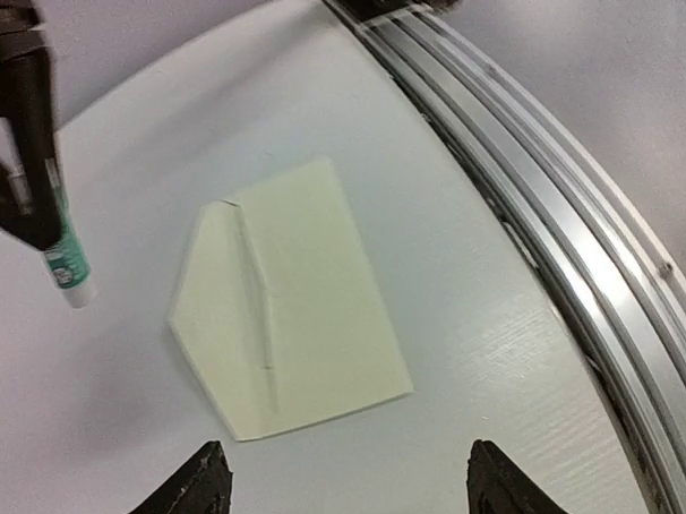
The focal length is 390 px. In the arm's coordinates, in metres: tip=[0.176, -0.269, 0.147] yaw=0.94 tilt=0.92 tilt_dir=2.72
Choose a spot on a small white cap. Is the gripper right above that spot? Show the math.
Small white cap: at (79, 294)
Where the gripper would land: (413, 448)
Gap right in the picture ≈ -0.141 m
Gap up in the picture ≈ 0.062 m
Picture right, in the arm's axes = (cos(yaw), sin(yaw)) = (cos(0.94), sin(0.94)) = (0.590, 0.808)
Picture up, in the arm's axes = (-sin(yaw), cos(yaw)) = (-0.808, 0.590)
Move = gap right * picture right + gap up * picture up = -0.141 * (0.590, 0.808) + 0.062 * (-0.808, 0.590) = (-0.133, -0.077) m
Target = tip + move = (0.176, -0.269) + (-0.133, -0.077) = (0.043, -0.346) m
Distance to move = sqrt((-0.133)^2 + (-0.077)^2) = 0.154 m
Lined up (within 0.02 m)? 0.154 >= 0.02, so no
